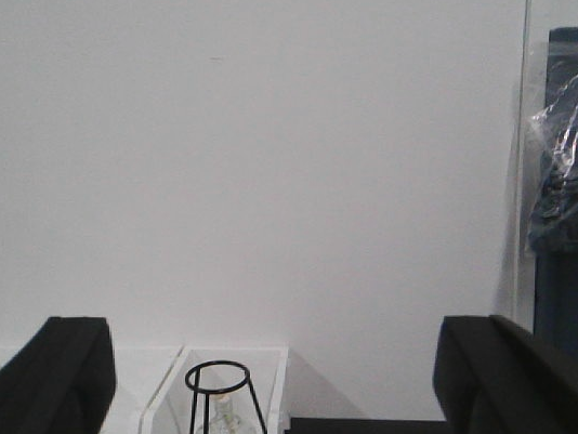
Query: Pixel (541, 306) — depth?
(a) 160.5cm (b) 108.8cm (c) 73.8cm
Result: (c) 73.8cm
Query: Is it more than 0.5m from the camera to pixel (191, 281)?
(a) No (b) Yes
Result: (b) Yes
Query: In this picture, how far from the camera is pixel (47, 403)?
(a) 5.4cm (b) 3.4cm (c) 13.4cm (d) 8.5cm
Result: (d) 8.5cm
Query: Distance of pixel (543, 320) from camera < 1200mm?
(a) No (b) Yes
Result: (b) Yes
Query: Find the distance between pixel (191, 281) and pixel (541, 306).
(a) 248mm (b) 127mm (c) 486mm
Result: (c) 486mm
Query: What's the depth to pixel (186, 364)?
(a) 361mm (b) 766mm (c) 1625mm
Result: (b) 766mm
